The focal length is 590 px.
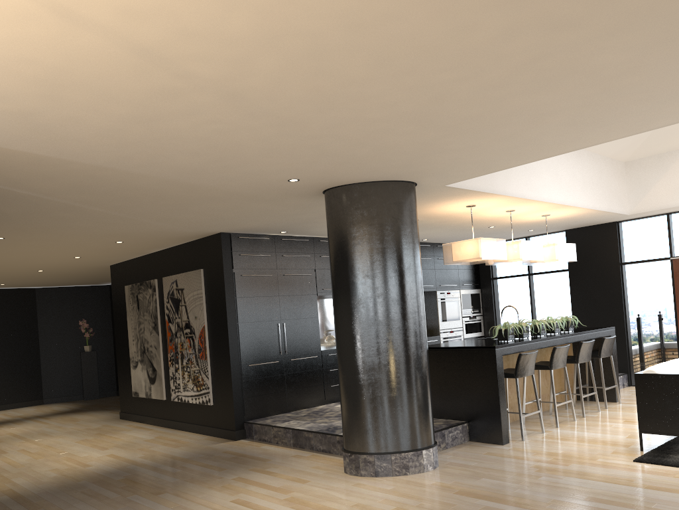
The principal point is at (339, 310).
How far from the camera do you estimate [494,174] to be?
6512 mm

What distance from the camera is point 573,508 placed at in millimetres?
4230

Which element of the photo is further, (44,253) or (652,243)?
(652,243)

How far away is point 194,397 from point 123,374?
2538 millimetres

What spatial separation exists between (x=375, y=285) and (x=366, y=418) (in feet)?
4.06

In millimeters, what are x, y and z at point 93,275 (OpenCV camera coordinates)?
(-5065, -724, 12036)

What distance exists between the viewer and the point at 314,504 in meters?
4.77

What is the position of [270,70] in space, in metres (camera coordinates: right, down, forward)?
(-0.34, -1.18, 2.88)

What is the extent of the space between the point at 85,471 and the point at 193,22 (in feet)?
18.3

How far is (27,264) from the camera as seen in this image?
947 cm

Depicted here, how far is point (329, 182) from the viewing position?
5.36 m

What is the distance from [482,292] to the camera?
11.6 metres

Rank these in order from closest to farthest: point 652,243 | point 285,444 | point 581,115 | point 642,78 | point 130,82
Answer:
point 130,82 < point 642,78 < point 581,115 < point 285,444 < point 652,243

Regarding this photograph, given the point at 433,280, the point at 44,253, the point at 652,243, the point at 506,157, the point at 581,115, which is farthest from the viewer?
the point at 433,280

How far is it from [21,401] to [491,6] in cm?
1389

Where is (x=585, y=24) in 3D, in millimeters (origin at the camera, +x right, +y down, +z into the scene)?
(1115, -1294, 2649)

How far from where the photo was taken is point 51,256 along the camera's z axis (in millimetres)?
8767

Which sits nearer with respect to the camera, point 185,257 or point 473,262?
point 473,262

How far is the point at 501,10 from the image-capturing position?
246 cm

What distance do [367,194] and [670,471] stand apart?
3545 millimetres

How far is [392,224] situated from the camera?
17.9 ft

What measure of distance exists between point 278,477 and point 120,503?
1.44 metres

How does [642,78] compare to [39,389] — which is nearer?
[642,78]
